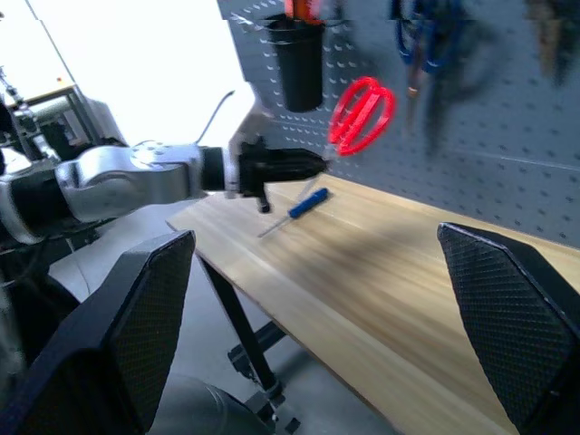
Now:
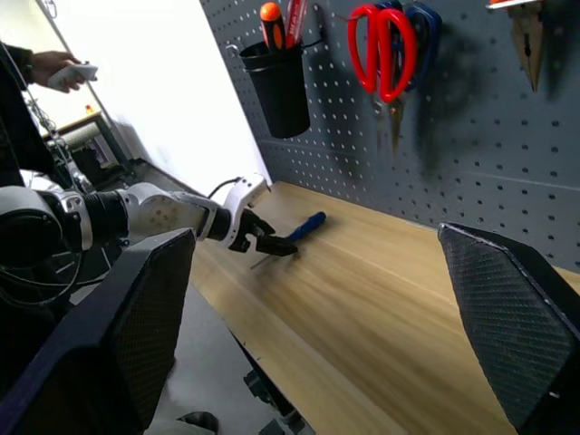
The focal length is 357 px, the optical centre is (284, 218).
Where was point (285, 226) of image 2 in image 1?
[288, 201]
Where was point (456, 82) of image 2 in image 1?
[472, 68]
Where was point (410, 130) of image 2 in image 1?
[421, 112]
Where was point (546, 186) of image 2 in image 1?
[544, 165]
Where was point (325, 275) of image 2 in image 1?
[333, 244]
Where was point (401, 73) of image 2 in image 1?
[423, 56]
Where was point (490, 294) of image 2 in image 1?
on the gripper
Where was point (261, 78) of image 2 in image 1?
[285, 52]
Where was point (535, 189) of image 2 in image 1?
[533, 168]
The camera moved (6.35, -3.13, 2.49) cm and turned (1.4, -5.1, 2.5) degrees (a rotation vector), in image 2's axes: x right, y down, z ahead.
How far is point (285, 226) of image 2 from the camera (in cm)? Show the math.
In image 1: (288, 201)
Lens distortion: small
Corrected for the turn = (288, 201) rotated by (-1.4, 5.1, -2.5) degrees = (319, 209)
Shift in x = 319 - 285 = 34 px
Pixels from centre = 319 - 284 = 35 px
Depth = (focal length * move right - pixels from centre * move ahead) / shift = (357 * 6.35 - 35 * 2.49) / 34 = (2266.95 - 87.15) / 34 = 2179.8 / 34 = 64.1 cm
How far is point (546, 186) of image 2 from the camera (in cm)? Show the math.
In image 1: (544, 165)
Lens distortion: small
Corrected for the turn = (544, 165) rotated by (-1.4, 5.1, -2.5) degrees = (592, 158)
Shift in x = 592 - 546 = 46 px
Pixels from centre = 592 - 284 = 308 px
Depth = (focal length * move right - pixels from centre * move ahead) / shift = (357 * 6.35 - 308 * 2.49) / 46 = (2266.95 - 766.92) / 46 = 1500.03 / 46 = 32.6 cm
